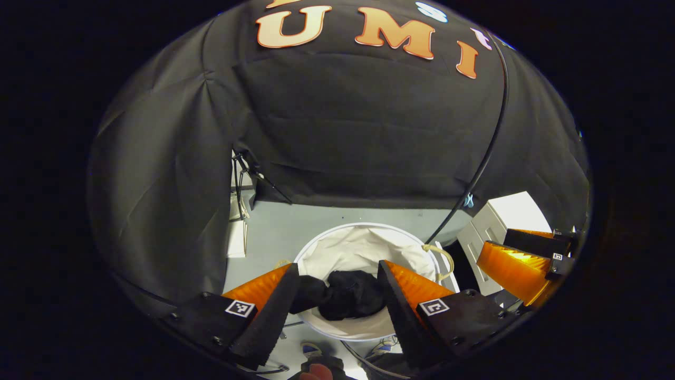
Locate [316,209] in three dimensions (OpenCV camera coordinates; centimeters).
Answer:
(-12.4, 12.8, 103.5)

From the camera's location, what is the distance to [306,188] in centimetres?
98.3

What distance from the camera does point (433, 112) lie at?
58.1 cm

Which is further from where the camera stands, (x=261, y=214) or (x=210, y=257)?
(x=261, y=214)

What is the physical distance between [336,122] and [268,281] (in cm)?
69.6

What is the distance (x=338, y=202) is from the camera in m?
1.038

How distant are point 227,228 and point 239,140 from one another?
522 mm

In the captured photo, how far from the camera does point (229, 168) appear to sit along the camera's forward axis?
28.91 inches

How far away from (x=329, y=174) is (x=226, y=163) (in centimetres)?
54.9

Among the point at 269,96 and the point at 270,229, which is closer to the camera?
the point at 269,96

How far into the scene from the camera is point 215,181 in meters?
0.649

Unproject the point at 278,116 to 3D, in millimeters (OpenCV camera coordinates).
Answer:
(-253, -376, 646)

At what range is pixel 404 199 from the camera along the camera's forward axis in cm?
101.4

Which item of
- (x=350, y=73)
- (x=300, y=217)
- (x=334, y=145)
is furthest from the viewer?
(x=300, y=217)

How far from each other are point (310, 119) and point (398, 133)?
1.293 ft

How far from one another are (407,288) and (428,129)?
0.780 meters

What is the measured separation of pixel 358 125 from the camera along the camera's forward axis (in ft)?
2.198

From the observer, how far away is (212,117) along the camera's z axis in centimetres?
53.7

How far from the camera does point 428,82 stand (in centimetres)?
48.2

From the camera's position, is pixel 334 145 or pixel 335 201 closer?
pixel 334 145

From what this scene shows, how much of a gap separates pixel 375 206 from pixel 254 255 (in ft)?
2.611

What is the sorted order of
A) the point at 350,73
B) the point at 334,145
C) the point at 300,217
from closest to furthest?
the point at 350,73 < the point at 334,145 < the point at 300,217

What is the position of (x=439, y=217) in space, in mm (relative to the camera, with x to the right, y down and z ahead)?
(724, 208, 1018)
